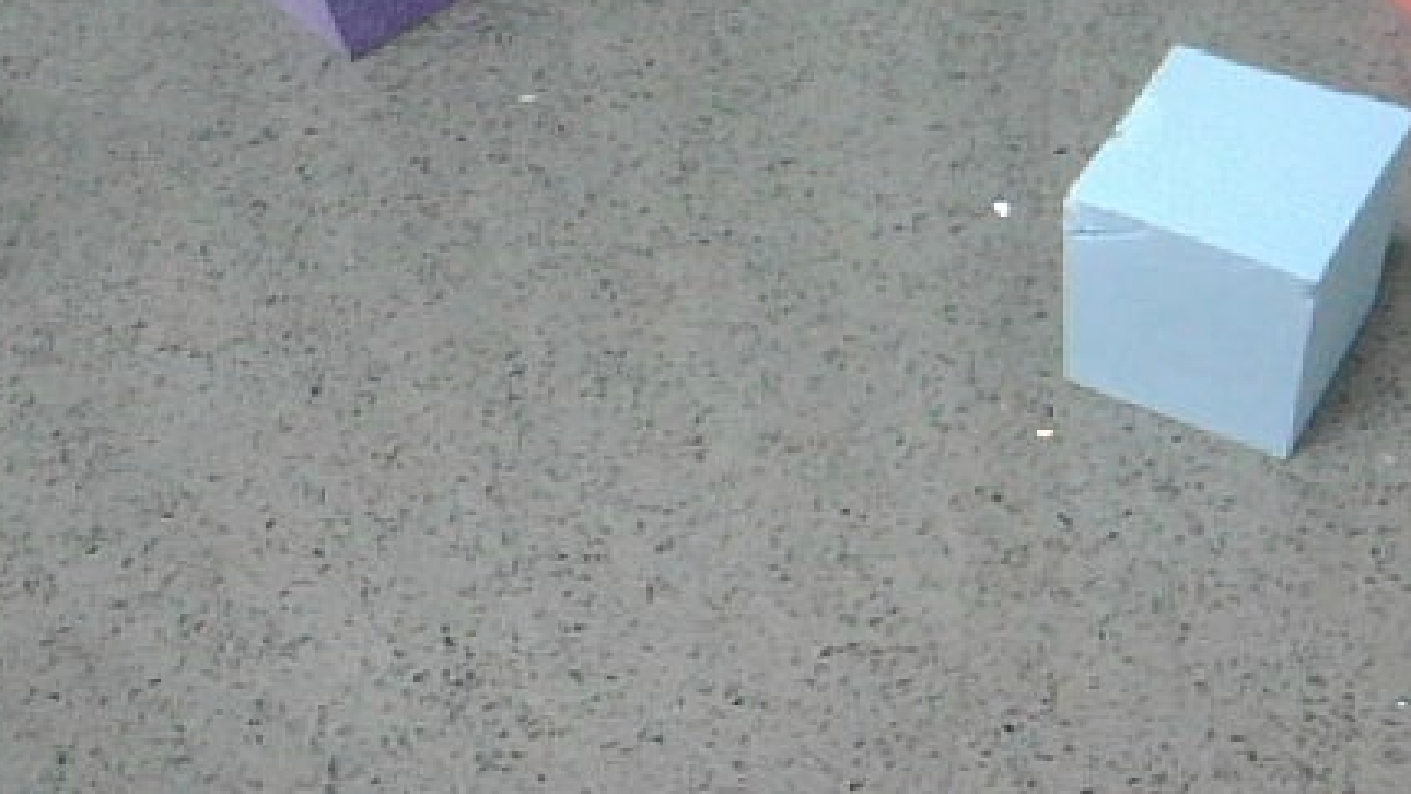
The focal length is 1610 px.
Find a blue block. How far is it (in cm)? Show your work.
Location: (1228, 224)
Opposite edges: (1174, 416), (1269, 74)
Apparent size = sqrt((1269 - 1174)^2 + (416 - 74)^2) = 355 px
Real size: about 8.2 cm
Depth = focal length * real size / apparent size = 1610 * 8.2 / 355 = 37.2 cm
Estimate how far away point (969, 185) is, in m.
0.451
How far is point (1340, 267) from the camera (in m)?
0.357
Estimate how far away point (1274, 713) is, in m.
0.348
